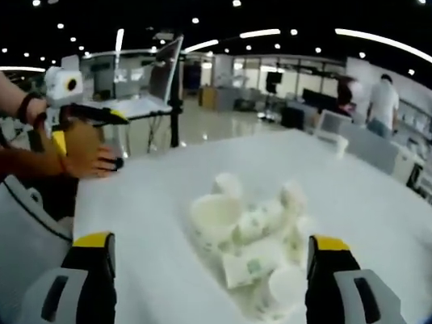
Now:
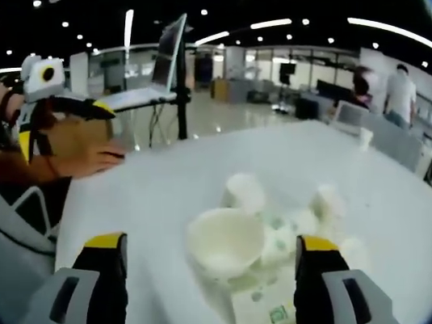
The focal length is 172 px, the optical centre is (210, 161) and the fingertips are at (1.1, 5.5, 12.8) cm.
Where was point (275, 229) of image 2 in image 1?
[250, 211]
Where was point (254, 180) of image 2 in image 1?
[236, 179]
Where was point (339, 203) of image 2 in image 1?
[301, 194]
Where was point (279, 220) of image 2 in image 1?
[254, 206]
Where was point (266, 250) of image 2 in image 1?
[244, 225]
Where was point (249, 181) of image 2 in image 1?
[232, 178]
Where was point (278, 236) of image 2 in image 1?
[253, 216]
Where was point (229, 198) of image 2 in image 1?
[217, 188]
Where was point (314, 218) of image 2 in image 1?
[280, 205]
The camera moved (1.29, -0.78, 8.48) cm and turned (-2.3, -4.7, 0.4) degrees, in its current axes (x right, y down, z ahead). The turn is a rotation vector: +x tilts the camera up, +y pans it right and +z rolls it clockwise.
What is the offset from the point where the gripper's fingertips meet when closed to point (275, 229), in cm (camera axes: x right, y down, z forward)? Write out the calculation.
In image 1: (250, 211)
Lens distortion: too large to triangulate
Estimated depth ~ 17.8 cm
Right of the camera ~ 7.6 cm
Down from the camera ~ 8.0 cm
Offset = (right, down, depth) - fingertips = (7.6, 8.0, 17.8) - (1.1, 5.5, 12.8) = (6.5, 2.5, 5.0) cm
Between the fingers? no
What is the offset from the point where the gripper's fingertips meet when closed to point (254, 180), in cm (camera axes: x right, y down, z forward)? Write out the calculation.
In image 1: (236, 179)
Lens distortion: small
With the camera's turn undone = (236, 179) rotated by (2.3, 4.7, -0.4) degrees = (251, 172)
Shift in y = 172 - 180 = -8 px, too small to triangulate
Estimated depth ~ 22.5 cm
Right of the camera ~ 6.0 cm
Down from the camera ~ 2.6 cm
Offset = (right, down, depth) - fingertips = (6.0, 2.6, 22.5) - (1.1, 5.5, 12.8) = (4.9, -2.9, 9.7) cm
Between the fingers? no
